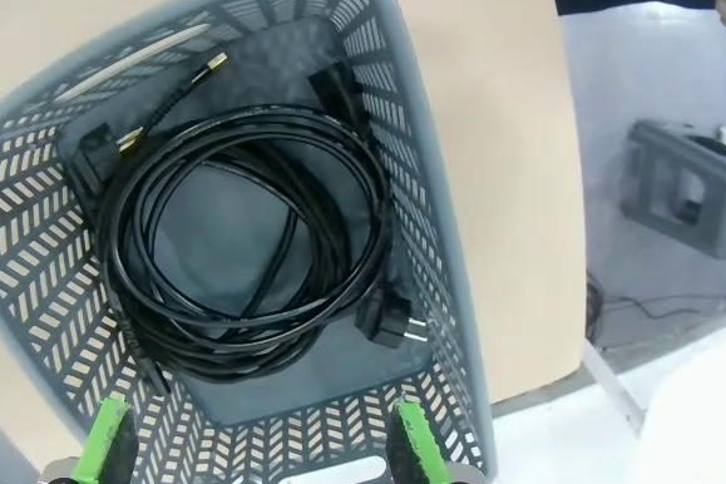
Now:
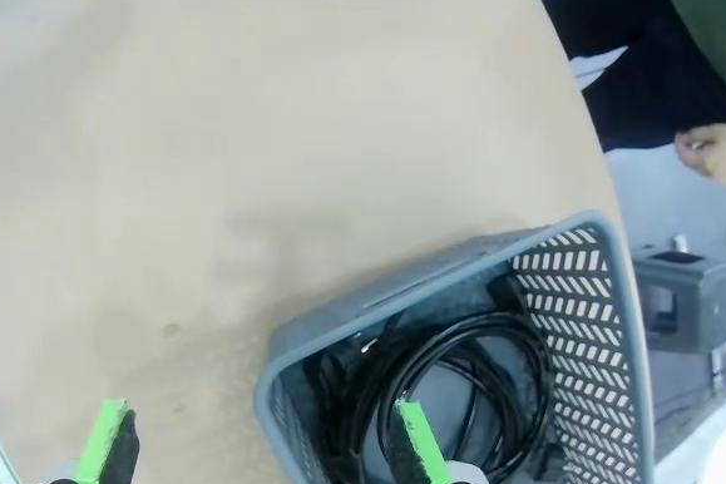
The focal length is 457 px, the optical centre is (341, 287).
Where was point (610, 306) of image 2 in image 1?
[401, 108]
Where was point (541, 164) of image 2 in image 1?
out of view
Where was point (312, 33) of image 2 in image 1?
out of view
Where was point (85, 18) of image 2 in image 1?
out of view
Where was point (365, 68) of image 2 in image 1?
out of view
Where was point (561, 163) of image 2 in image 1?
out of view
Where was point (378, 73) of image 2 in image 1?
out of view
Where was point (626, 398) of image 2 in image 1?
[440, 261]
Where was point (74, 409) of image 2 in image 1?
out of view
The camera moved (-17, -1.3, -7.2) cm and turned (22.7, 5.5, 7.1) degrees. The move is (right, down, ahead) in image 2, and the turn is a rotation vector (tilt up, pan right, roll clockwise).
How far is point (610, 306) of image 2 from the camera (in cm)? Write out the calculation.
Match in image 1: (401, 108)
Lens distortion: too large to triangulate
Depth by eye ~ 25.8 cm
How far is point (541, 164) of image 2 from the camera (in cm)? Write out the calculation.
Match in image 1: out of view, so can't triangulate
Depth by eye ~ 36.2 cm
